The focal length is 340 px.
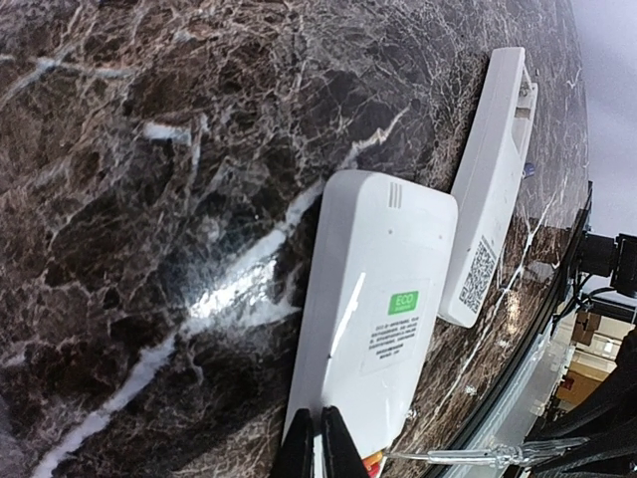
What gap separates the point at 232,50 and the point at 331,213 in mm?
50

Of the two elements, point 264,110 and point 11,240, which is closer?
point 11,240

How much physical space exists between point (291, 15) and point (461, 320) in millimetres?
125

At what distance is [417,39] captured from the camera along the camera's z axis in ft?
0.38

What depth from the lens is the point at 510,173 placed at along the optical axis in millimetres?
137

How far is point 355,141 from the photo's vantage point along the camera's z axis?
104 millimetres

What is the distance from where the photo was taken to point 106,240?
0.07 m

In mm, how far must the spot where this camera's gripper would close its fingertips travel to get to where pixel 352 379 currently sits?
17

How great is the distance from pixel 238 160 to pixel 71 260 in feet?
0.15

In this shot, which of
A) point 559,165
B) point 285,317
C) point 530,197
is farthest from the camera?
point 559,165

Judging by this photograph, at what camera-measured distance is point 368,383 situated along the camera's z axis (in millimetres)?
102

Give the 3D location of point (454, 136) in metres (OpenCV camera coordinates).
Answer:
(0.065, -0.047, 0.141)

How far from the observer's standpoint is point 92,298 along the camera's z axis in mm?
64

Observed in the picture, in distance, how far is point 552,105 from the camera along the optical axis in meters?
0.26

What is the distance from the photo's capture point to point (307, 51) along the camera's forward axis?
8.7 centimetres

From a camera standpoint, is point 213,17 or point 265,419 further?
point 265,419

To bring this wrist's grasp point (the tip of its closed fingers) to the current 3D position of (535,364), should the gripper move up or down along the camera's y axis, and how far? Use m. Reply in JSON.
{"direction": "down", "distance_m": 0.114}

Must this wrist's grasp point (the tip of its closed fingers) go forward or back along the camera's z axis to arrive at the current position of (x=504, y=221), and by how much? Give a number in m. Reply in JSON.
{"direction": "forward", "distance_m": 0.047}

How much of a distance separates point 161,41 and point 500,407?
38.4 centimetres

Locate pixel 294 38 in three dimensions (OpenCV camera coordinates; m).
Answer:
(-0.004, -0.056, 0.083)

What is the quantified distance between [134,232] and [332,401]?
7.2cm

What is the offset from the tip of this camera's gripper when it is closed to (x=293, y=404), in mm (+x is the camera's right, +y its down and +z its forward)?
(-8, -3, 5)

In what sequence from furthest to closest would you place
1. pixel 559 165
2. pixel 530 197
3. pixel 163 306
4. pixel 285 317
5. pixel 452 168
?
pixel 559 165 > pixel 530 197 > pixel 452 168 > pixel 285 317 > pixel 163 306

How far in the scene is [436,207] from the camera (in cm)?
10.3

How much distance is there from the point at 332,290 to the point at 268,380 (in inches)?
1.48

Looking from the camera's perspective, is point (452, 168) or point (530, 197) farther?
point (530, 197)

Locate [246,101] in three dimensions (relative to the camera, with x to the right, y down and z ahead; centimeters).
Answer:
(-1.6, -3.5, 7.9)
